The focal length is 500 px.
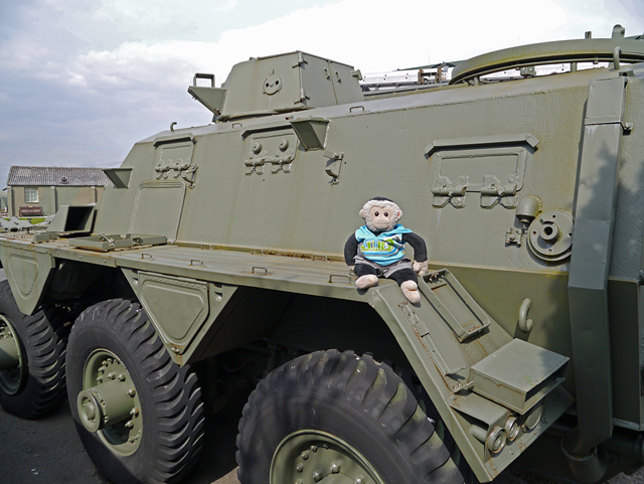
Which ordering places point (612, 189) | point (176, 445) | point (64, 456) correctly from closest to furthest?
1. point (612, 189)
2. point (176, 445)
3. point (64, 456)

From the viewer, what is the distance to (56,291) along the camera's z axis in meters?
4.66

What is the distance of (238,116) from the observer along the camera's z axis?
16.4ft

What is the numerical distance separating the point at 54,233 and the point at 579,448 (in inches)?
195

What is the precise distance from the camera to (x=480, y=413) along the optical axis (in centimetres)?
216

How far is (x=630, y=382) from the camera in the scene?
2.44 m

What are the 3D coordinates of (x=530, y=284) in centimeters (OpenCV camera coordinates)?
(108, 22, 261)

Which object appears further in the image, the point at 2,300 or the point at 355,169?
the point at 2,300

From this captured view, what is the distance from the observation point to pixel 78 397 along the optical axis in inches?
153

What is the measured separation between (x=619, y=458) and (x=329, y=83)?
414cm

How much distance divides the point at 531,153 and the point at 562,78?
573 millimetres

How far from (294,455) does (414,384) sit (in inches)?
31.2

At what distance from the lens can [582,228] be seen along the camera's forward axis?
2402 mm

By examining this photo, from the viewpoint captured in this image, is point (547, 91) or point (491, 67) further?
point (491, 67)

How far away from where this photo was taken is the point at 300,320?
3527 mm

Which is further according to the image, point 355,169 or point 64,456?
point 64,456

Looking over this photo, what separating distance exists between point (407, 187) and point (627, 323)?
55.8 inches

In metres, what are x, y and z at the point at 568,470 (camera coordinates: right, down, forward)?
(1.36, 1.26, 2.79)

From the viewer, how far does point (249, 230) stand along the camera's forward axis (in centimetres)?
399

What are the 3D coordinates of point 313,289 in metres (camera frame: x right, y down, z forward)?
(-0.04, 0.24, 2.58)

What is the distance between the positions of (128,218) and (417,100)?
10.3ft

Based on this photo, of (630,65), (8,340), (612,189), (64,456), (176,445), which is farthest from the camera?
(8,340)

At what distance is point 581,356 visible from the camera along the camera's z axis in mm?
2402
